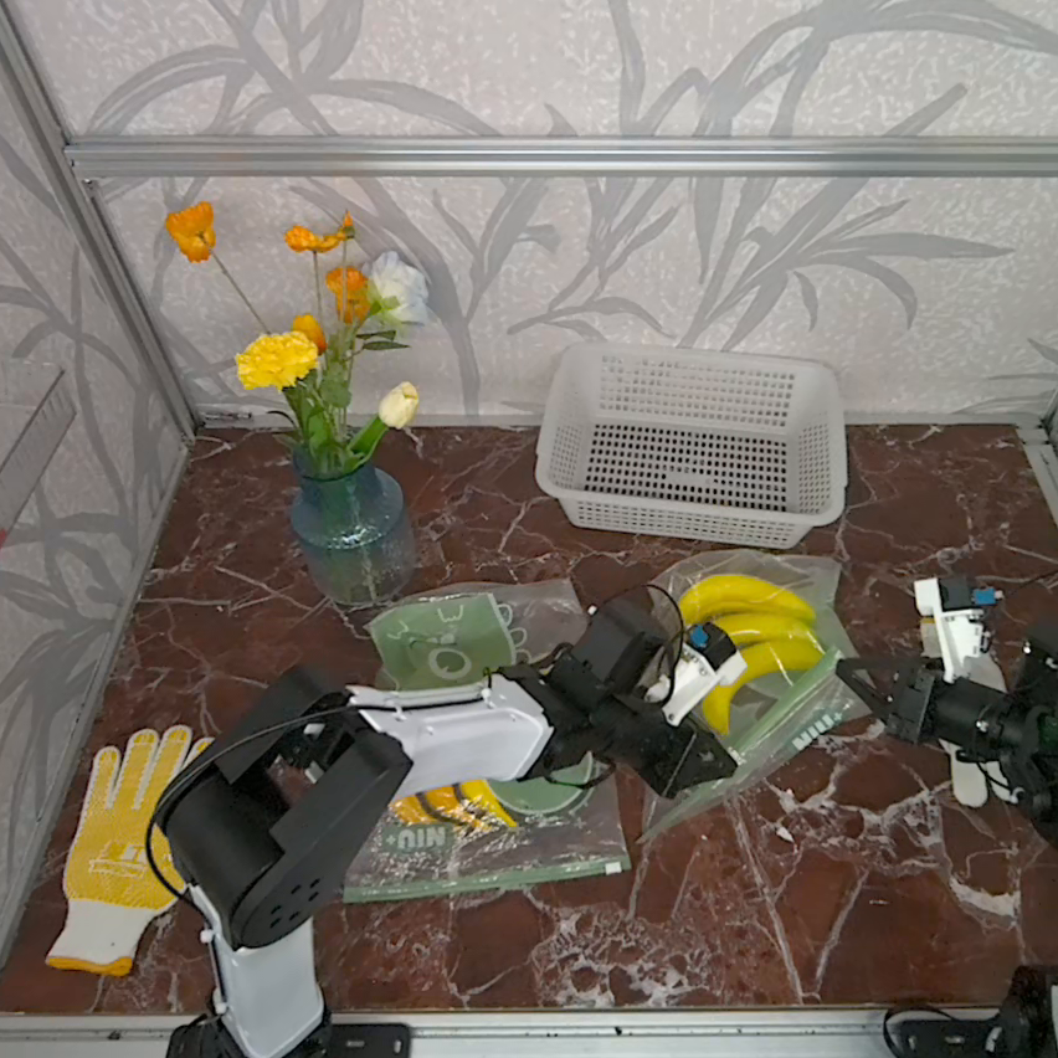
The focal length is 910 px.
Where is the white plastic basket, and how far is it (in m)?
(698, 455), 1.192 m
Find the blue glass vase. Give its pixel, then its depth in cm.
(352, 529), 96.6 cm
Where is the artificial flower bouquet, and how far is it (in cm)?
(324, 438), 94.8 cm
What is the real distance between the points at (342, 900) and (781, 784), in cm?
43.6
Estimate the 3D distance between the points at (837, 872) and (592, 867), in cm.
23.0
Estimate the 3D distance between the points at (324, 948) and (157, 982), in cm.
14.5
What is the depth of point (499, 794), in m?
0.88
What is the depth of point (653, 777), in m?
0.79
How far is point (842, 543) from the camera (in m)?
1.11
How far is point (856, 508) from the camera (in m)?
1.16
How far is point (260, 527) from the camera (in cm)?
112.8
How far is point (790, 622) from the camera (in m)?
1.00
